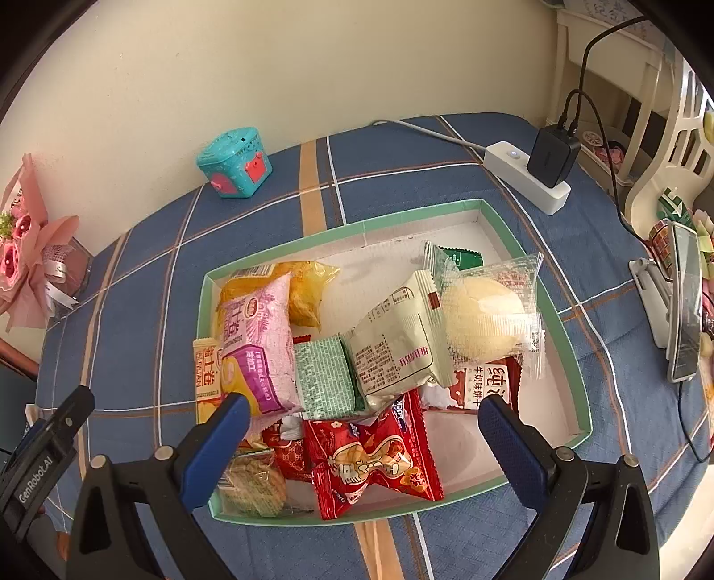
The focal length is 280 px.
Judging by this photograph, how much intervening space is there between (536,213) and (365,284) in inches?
8.38

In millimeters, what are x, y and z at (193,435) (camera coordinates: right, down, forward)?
(-54, 39, 70)

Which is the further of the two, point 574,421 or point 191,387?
point 191,387

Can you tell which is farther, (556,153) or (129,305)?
(129,305)

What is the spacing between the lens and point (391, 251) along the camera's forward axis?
252 millimetres

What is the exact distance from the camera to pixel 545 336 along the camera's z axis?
18.6 cm

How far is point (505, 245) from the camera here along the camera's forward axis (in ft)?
0.721

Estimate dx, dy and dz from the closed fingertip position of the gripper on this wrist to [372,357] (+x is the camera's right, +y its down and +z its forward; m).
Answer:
(0.005, -0.011, 0.030)

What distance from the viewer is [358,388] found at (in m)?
0.182

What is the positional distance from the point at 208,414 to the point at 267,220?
22.8cm

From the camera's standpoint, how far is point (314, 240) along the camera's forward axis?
0.803 ft

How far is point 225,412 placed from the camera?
85mm

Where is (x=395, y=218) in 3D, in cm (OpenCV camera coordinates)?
(3.1, -8.8, 24.1)

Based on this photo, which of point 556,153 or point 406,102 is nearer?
point 556,153

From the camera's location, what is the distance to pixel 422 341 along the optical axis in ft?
0.443

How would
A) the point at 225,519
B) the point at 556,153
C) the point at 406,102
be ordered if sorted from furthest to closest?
1. the point at 406,102
2. the point at 556,153
3. the point at 225,519

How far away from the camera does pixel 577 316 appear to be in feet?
0.636

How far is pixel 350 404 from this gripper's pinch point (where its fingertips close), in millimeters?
47

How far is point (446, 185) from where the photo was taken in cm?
28.2

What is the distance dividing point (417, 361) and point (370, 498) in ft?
0.376

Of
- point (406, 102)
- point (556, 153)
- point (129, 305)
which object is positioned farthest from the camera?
point (406, 102)

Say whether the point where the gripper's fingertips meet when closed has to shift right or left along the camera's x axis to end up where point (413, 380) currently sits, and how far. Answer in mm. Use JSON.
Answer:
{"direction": "right", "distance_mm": 25}

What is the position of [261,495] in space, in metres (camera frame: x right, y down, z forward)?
(-0.065, 0.118, 0.142)

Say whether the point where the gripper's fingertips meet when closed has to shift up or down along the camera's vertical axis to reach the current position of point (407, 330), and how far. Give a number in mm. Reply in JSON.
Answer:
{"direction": "up", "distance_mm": 28}

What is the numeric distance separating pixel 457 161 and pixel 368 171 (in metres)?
0.119

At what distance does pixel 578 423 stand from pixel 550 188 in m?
0.244

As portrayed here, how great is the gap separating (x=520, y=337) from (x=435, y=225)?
0.507ft
